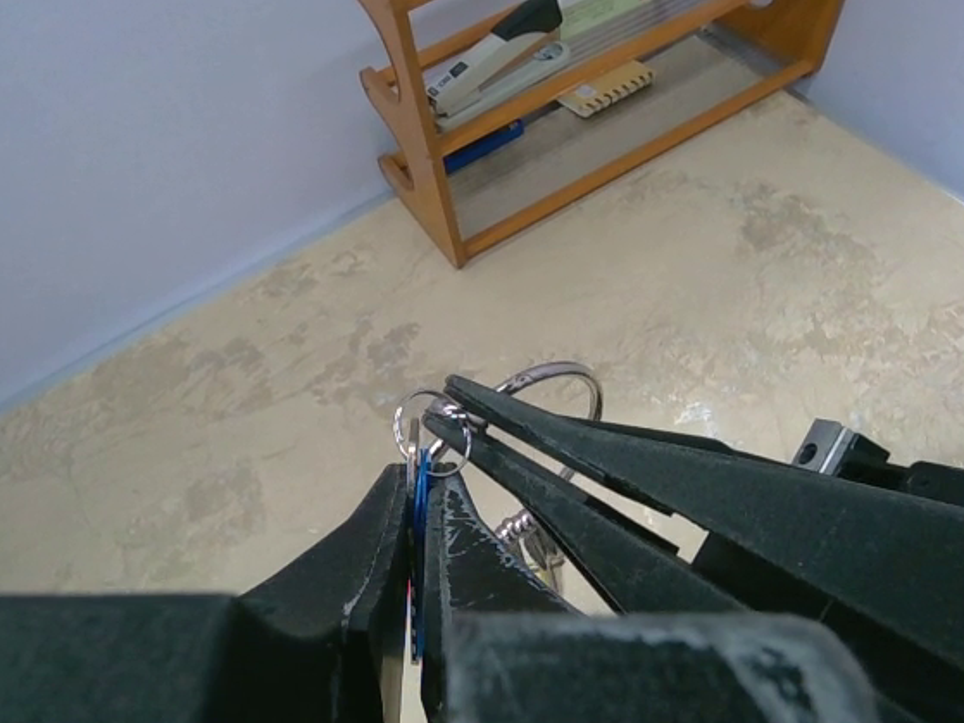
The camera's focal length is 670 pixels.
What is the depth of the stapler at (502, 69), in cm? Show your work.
True size ≈ 5.4 cm
Edges: (484, 37), (514, 91)
Size in the image = √((514 - 484)² + (91 - 37)²) = 62 px
Distance from the camera = focal length · true size / size in the image = 670 · 5.4 / 62 = 58.4 cm
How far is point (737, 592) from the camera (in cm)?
11.7
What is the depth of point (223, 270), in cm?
78.6
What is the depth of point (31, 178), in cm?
62.3
